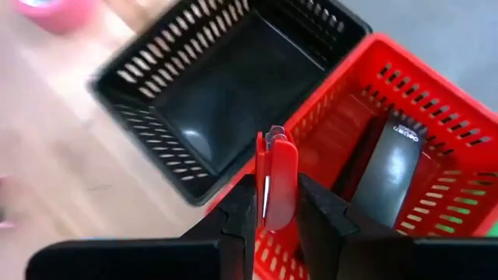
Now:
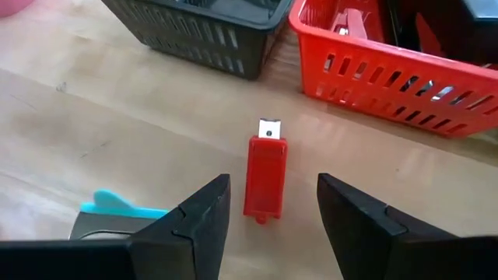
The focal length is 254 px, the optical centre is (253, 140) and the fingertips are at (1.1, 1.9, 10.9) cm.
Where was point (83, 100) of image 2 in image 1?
[99, 143]
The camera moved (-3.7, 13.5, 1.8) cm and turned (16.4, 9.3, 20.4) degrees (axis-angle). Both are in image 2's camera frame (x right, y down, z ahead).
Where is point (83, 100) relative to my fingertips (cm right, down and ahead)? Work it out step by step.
Same point in image 1: (99, 143)
Lens distortion: small
Without the rotation = (99, 143) rotated by (-16.4, -9.3, -20.4) degrees = (48, 297)
Disparity in y = 297 - 100 = 197 px
Pixels from centre = 297 - 140 = 157 px
Depth = (focal length * move down - pixels from centre * move ahead) / disparity = (254 * 13.5 - 157 * 1.8) / 197 = (3429 - 282.6) / 197 = 3146.4 / 197 = 16.0 cm
Right of the camera = (x - centre x) * depth / focal length = (83 - 253) * 16.0 / 254 = -10.7 cm
Down from the camera = (y - centre y) * depth / focal length = (100 - 140) * 16.0 / 254 = -2.5 cm
From the fingertips = (right, down, depth) - fingertips = (-10.7, -2.5, 16.0) - (1.1, 1.9, 10.9) = (-11.8, -4.4, 5.1) cm
Between the fingers? no
